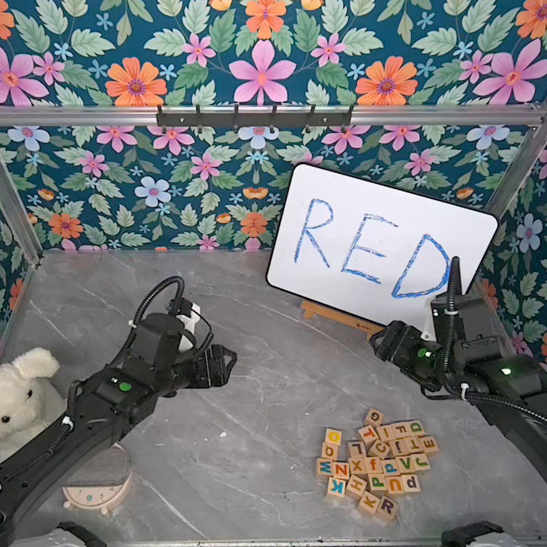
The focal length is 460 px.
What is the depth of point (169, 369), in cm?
68.0
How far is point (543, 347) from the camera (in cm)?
100.1
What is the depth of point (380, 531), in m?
0.804
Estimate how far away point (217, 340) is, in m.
1.065
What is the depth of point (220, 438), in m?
0.909
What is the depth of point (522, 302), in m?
1.069
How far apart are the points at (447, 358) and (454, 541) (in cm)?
29.0
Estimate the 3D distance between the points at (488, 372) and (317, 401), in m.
0.469
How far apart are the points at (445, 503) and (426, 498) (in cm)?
3.6
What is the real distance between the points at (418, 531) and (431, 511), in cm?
4.6
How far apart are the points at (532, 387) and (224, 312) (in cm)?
69.7
